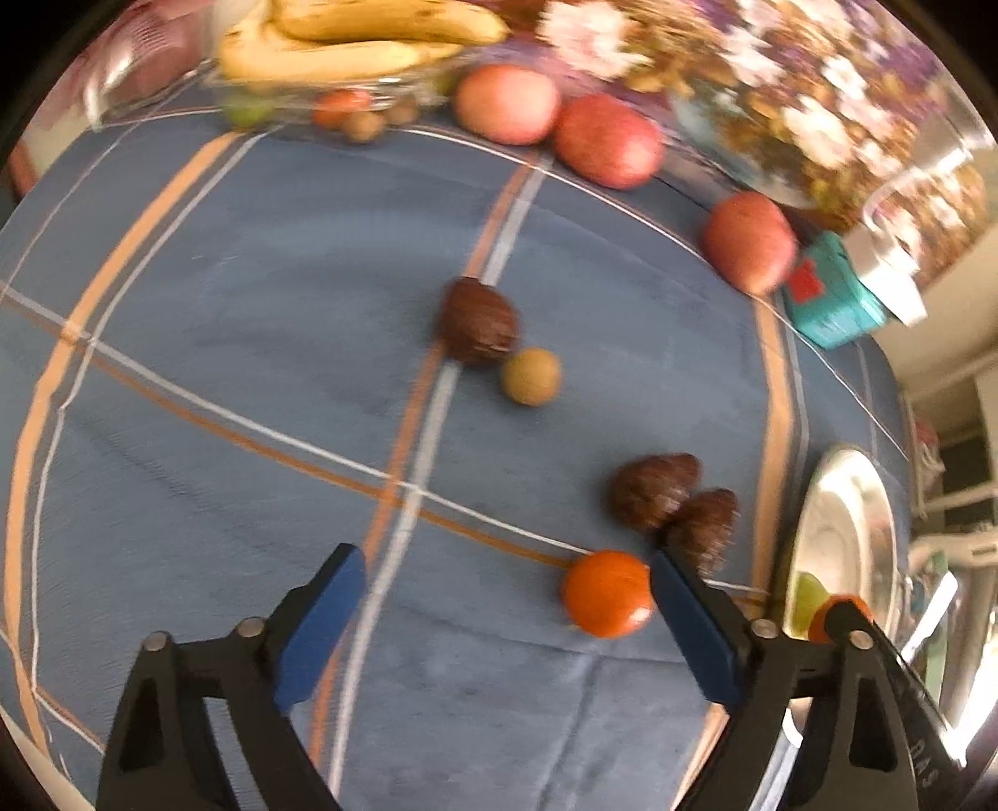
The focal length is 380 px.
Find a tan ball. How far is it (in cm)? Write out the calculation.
Pixel: (531, 375)
Endpoints: (501, 377), (561, 377)
Span in pixels = 561 - 501 = 60 px
Physical span: about 2.5 cm
Depth = focal length * physical span / span in pixels = 380 * 2.5 / 60 = 15.8 cm
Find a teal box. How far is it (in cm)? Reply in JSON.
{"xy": [812, 302], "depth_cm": 24.1}
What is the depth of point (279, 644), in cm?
6.1
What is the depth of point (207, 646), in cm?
5.5
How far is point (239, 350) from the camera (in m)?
0.136
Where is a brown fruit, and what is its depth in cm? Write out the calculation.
Pixel: (476, 325)
Endpoints: (441, 307), (515, 344)
Span in pixels = sqrt((515 - 441)^2 + (344 - 307)^2) = 83 px
Physical span: about 3.4 cm
Depth = focal length * physical span / span in pixels = 380 * 3.4 / 83 = 15.6 cm
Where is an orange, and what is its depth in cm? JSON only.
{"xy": [608, 589], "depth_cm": 13.1}
